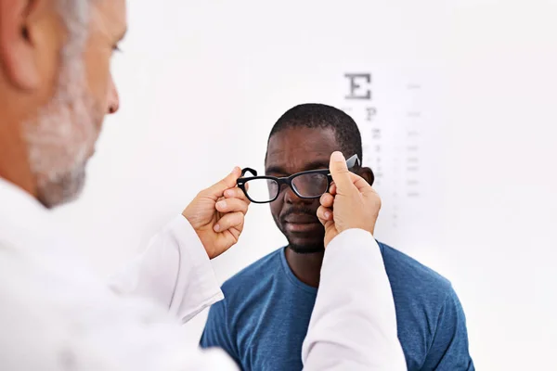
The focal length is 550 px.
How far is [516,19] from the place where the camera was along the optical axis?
116cm

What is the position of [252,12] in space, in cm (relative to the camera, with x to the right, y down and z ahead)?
(-6, -37, 119)

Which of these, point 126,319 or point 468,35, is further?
point 468,35

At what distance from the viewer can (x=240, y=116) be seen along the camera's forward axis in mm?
1210

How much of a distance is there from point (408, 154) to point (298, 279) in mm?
357

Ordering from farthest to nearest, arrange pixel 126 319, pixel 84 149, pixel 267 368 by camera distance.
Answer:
pixel 267 368 → pixel 84 149 → pixel 126 319

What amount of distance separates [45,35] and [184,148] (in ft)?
2.39

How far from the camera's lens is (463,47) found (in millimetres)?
1165

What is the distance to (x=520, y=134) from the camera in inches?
46.1

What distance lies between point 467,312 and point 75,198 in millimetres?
879

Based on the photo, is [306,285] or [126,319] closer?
[126,319]

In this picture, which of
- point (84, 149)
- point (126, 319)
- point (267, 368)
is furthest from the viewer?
point (267, 368)

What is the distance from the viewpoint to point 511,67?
1166 millimetres

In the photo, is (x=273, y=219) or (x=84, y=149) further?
(x=273, y=219)

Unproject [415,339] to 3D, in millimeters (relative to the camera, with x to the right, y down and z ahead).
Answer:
(253, 284, 1022)

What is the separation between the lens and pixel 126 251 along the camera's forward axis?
1.25 metres

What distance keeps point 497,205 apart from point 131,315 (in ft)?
3.02

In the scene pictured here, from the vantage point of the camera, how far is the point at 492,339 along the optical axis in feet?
3.83

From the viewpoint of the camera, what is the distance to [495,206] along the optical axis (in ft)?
3.84

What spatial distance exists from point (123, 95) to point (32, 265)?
0.86m

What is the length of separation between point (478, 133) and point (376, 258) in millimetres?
592

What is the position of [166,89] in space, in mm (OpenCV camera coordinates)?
(-247, -212, 1223)

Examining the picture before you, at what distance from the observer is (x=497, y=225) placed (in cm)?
117
